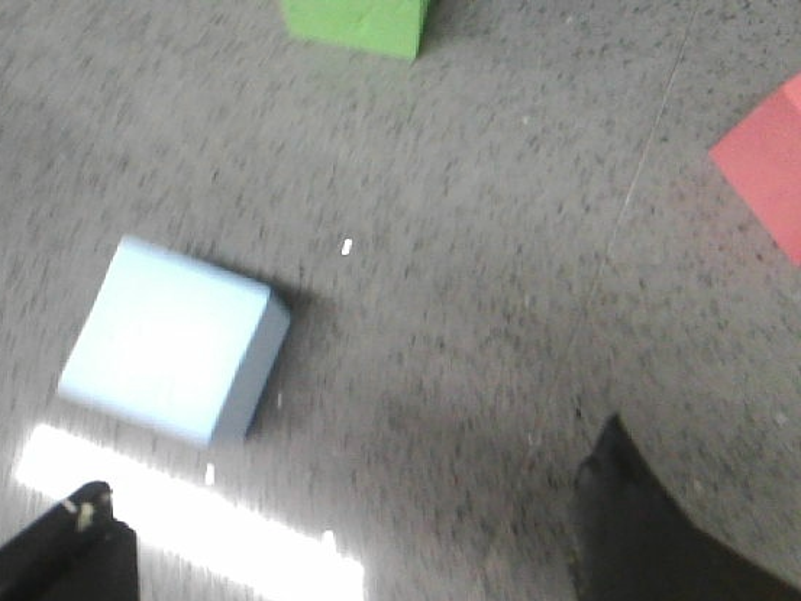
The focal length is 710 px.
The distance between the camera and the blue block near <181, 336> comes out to 25.1 cm.
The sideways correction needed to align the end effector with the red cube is 16.3 cm to the right.
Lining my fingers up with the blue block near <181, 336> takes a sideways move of 5.7 cm to the left.
